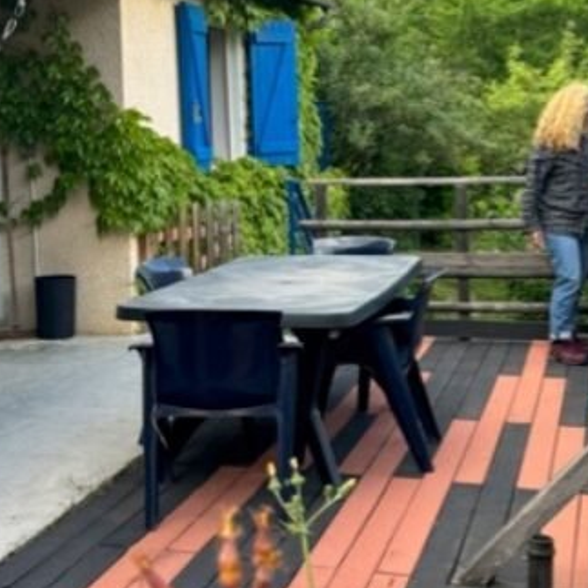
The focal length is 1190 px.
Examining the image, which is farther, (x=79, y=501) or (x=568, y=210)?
(x=568, y=210)

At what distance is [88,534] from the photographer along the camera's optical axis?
433 centimetres

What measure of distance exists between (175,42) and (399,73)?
271 inches

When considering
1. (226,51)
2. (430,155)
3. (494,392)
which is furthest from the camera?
(430,155)

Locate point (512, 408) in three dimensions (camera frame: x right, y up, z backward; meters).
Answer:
(1.11, -0.58, -6.14)

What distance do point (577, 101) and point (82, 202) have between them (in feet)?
10.7

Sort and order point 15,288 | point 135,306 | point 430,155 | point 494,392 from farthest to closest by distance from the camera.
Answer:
point 430,155, point 15,288, point 494,392, point 135,306

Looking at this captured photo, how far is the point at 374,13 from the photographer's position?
15929 millimetres

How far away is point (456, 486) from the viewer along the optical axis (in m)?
4.83

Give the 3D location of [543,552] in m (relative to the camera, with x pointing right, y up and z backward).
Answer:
(0.71, -0.73, -3.46)

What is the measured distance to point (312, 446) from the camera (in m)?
4.86

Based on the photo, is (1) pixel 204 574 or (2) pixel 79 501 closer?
(1) pixel 204 574

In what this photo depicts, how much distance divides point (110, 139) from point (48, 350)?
4.71ft

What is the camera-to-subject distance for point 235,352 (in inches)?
169

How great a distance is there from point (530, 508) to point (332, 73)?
11.9 m

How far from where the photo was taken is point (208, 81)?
32.4ft

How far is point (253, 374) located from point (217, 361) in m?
0.14

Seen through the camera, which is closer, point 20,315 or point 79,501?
point 79,501

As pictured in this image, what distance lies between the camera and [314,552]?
13.5 feet

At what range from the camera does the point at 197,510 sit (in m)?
4.56

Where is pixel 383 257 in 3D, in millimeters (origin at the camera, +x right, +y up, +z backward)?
(480, 198, -6443)

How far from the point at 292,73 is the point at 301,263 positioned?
197 inches

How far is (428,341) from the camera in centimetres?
811
